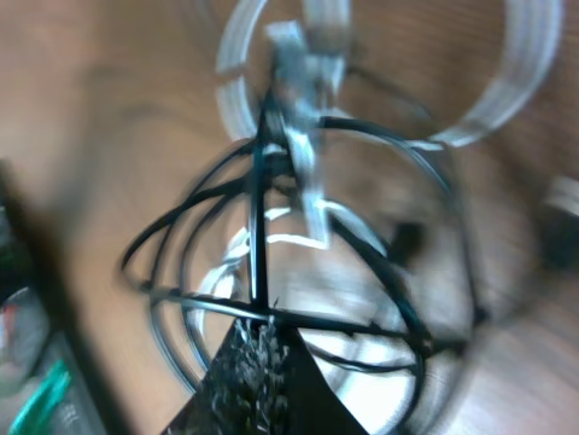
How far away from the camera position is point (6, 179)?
0.44m

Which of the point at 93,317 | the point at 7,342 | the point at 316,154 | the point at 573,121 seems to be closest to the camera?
the point at 573,121

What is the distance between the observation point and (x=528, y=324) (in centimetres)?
14.6

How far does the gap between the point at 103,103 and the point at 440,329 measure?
0.32 meters

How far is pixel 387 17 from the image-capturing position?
188 mm

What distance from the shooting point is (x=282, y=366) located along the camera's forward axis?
76mm

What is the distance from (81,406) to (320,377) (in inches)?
11.50

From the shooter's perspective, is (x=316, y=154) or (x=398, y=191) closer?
(x=398, y=191)

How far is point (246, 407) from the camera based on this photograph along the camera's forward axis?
0.221 feet

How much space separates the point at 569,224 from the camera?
0.14 m

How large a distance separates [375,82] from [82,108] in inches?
11.48

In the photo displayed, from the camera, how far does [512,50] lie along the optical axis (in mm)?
157

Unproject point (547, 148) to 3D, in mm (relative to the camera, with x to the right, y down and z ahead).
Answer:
(92, -25, 148)

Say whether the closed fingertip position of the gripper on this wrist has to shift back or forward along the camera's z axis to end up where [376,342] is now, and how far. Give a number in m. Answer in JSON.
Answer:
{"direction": "forward", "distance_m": 0.080}

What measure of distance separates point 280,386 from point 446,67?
5.99 inches

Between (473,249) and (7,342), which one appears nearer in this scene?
(473,249)

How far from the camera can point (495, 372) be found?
150mm

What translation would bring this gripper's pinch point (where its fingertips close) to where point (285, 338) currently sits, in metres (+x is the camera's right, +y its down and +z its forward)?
(0.008, -0.008, -0.009)

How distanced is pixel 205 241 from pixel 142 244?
6.6 centimetres

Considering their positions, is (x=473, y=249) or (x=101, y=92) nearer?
(x=473, y=249)

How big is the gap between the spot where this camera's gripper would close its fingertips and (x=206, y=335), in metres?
0.15

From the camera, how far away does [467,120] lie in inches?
6.46

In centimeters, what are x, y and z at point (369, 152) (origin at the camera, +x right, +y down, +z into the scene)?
(3.7, -3.0, 18.6)

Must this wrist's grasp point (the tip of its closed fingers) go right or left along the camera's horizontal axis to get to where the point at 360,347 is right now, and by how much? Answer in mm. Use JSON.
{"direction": "right", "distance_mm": 40}

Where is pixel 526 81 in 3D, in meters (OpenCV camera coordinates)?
(0.088, -0.051, 0.154)

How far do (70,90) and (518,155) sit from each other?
0.39 metres

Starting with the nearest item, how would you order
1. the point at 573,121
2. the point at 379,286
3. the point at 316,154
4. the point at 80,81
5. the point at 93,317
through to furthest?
1. the point at 573,121
2. the point at 379,286
3. the point at 316,154
4. the point at 93,317
5. the point at 80,81
